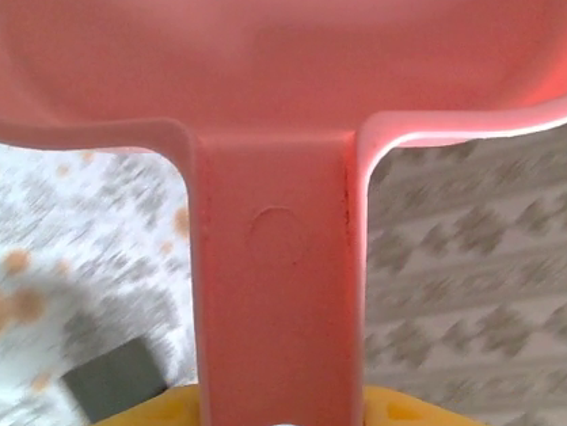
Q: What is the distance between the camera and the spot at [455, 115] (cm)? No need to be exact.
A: The depth is 7 centimetres.
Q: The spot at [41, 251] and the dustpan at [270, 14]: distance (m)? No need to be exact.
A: Roughly 0.43 metres in a straight line.
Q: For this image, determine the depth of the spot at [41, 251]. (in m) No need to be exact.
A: Around 0.48 metres.
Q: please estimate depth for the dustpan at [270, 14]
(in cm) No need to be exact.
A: Maybe 11 centimetres.
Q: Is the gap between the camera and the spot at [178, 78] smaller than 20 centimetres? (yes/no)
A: yes
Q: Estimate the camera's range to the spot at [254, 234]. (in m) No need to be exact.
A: Maybe 0.07 metres.
